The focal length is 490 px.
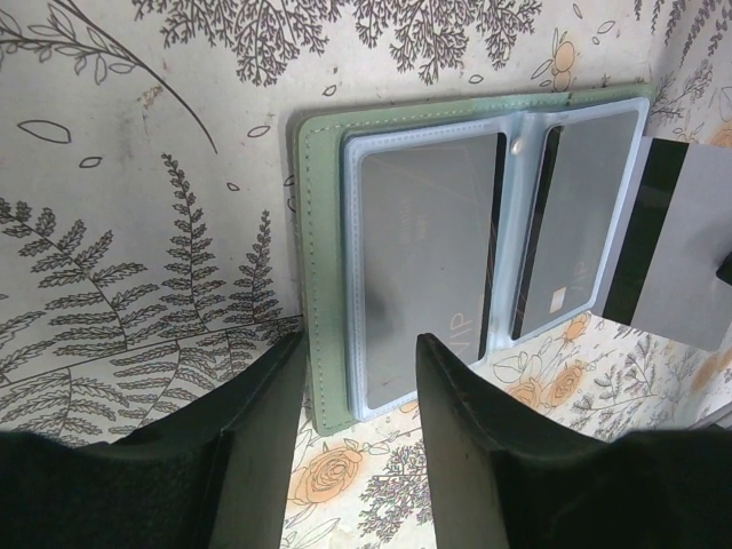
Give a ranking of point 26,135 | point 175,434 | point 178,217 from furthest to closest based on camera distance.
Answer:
point 178,217 → point 26,135 → point 175,434

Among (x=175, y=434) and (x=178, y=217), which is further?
(x=178, y=217)

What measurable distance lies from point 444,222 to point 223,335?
7.3 centimetres

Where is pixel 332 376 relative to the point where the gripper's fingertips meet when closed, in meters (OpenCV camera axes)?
(-0.009, 0.012, 0.006)

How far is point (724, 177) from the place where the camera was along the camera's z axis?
0.591ft

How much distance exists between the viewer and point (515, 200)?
16.5 centimetres

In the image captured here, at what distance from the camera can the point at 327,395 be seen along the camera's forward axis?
0.16m

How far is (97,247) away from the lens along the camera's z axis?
10.9 cm

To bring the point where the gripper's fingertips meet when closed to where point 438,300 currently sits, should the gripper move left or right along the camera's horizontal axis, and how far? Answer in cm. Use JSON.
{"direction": "right", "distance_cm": 2.5}

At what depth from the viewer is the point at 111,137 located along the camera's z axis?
10.2 centimetres

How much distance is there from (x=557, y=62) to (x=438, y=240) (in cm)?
7.5

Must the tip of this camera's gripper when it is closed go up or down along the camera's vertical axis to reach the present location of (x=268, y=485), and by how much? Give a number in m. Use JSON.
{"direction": "down", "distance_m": 0.020}

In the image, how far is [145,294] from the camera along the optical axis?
0.12 metres

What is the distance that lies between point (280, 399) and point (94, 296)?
0.05 metres

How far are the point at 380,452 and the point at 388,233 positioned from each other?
10.0cm

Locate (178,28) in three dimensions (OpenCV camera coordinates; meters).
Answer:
(-0.038, -0.051, 0.101)

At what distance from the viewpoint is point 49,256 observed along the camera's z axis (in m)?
0.10

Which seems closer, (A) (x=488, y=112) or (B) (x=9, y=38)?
(B) (x=9, y=38)

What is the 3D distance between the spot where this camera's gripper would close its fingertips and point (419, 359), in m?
0.02

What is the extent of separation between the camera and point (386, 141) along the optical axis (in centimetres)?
12.9

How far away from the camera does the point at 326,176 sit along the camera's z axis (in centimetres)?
13.0

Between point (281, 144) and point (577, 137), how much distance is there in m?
0.10

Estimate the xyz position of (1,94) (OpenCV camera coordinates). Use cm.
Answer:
(-6.7, -3.3, 9.0)

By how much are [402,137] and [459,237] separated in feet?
0.13

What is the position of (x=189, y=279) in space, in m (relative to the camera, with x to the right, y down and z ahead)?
(-0.044, 0.001, 0.123)

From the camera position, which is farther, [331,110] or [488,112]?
[488,112]

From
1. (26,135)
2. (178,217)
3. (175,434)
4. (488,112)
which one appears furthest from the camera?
(488,112)
